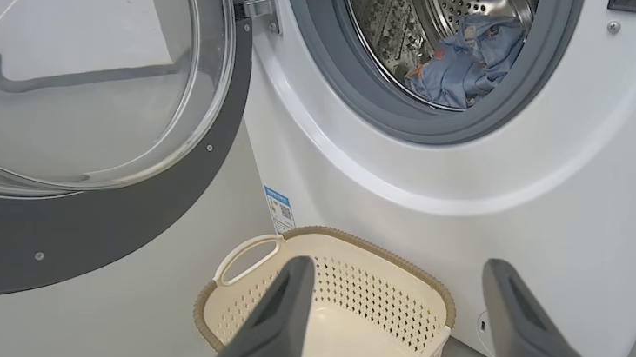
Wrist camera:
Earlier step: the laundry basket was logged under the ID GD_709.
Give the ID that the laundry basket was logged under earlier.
The laundry basket was logged under the ID GD_709.
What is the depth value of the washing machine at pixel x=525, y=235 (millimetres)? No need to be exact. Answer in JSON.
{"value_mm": 391}
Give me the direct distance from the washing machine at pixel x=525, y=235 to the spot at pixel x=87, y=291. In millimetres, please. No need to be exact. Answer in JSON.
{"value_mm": 725}
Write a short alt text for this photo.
A gripper's two fingers reach toward a cream laundry basket in front of a white front-loading washing machine with blue fabric in its drum.
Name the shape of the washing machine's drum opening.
Round
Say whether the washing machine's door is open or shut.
The washing machine's door is open.
